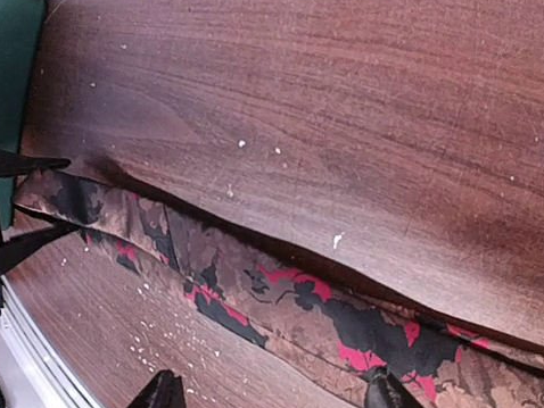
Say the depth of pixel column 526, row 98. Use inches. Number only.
4.5

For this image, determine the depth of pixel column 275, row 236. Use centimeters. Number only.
18.1

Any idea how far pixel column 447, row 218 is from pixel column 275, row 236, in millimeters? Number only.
79

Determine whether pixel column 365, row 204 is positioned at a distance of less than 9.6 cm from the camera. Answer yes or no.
No.

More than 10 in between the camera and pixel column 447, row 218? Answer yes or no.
No.

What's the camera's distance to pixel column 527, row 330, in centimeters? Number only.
11.9

